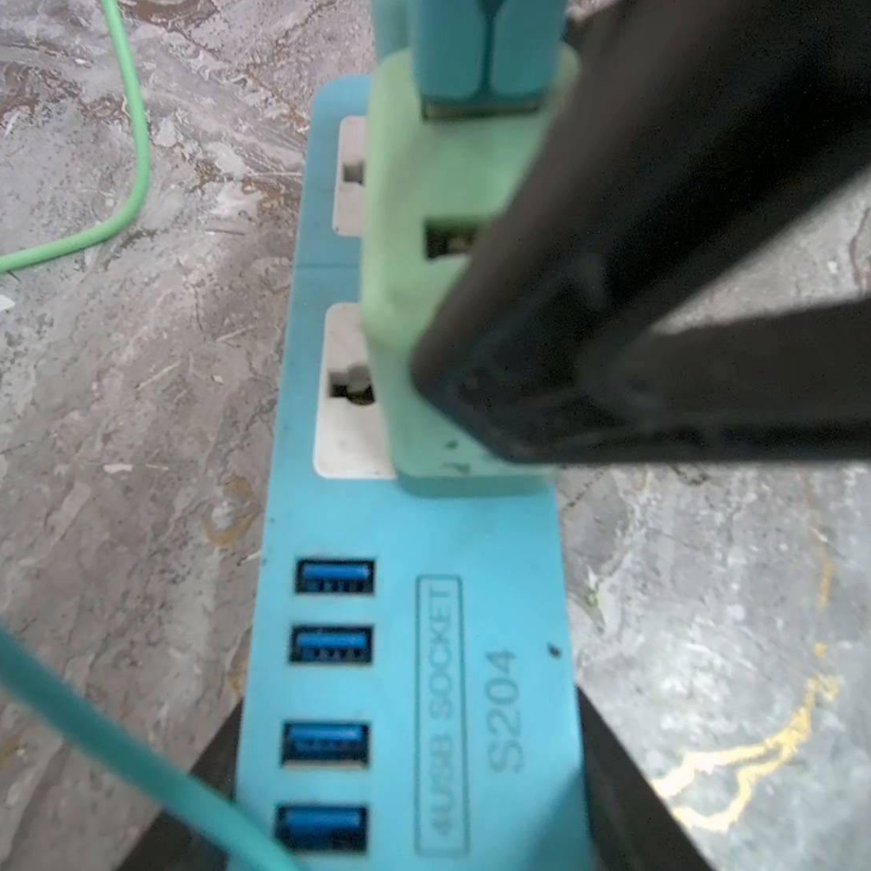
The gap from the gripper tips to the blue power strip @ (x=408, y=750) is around 26 millimetres.
